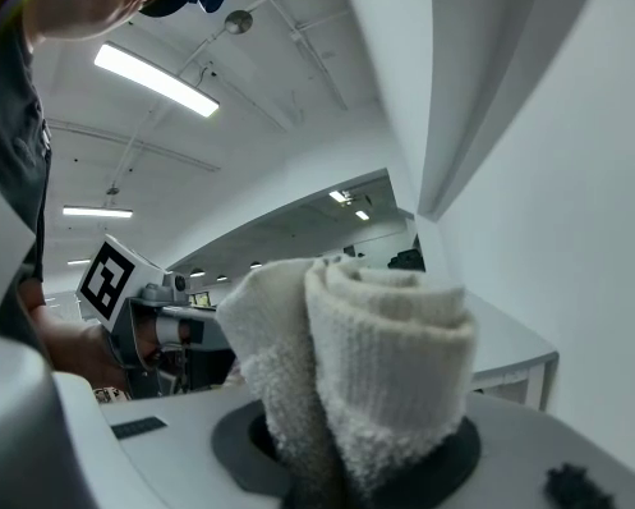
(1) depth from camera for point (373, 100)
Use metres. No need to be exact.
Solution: 2.16
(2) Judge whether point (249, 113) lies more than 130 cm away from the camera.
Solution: yes
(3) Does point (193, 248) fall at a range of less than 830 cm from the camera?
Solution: yes
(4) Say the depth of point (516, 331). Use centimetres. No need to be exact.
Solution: 37
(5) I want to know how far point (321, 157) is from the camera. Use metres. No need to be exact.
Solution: 2.48
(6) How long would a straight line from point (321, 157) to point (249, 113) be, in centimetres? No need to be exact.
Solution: 124
